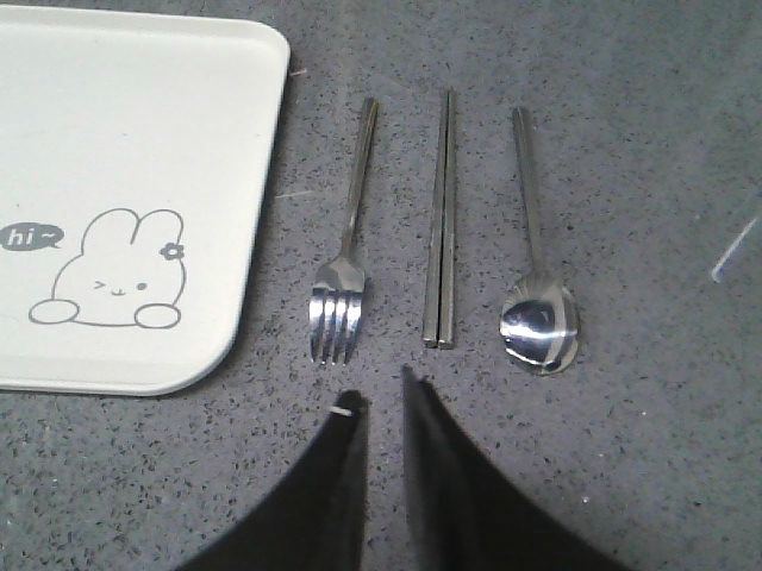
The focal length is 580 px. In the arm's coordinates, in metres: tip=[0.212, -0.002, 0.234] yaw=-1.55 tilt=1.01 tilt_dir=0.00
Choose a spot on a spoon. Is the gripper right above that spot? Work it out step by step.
Spoon: at (541, 318)
Where the gripper would land: (392, 432)
Error right in the image ≈ 0.074 m
Error up in the image ≈ 0.102 m
Image right, in the arm's axes = (cos(yaw), sin(yaw)) = (cos(-1.55), sin(-1.55)) = (0.021, -1.000)
Image up, in the arm's axes = (-sin(yaw), cos(yaw)) = (1.000, 0.021)
Move = error right * image right + error up * image up = 0.074 * (0.021, -1.000) + 0.102 * (1.000, 0.021) = (0.104, -0.072) m
Goal = tip + move = (0.212, -0.002) + (0.104, -0.072) = (0.316, -0.074) m
Length of the move = sqrt(0.104^2 + (-0.072)^2) = 0.126 m
Lined up (within 0.02 m)? 0.126 >= 0.02, so no
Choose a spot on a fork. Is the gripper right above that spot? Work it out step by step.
Fork: at (339, 280)
Where the gripper would land: (392, 432)
Error right in the image ≈ -0.020 m
Error up in the image ≈ 0.123 m
Image right, in the arm's axes = (cos(yaw), sin(yaw)) = (cos(-1.55), sin(-1.55)) = (0.021, -1.000)
Image up, in the arm's axes = (-sin(yaw), cos(yaw)) = (1.000, 0.021)
Move = error right * image right + error up * image up = -0.020 * (0.021, -1.000) + 0.123 * (1.000, 0.021) = (0.123, 0.023) m
Goal = tip + move = (0.212, -0.002) + (0.123, 0.023) = (0.335, 0.021) m
Length of the move = sqrt(0.123^2 + 0.023^2) = 0.125 m
Lined up (within 0.02 m)? 0.125 >= 0.02, so no
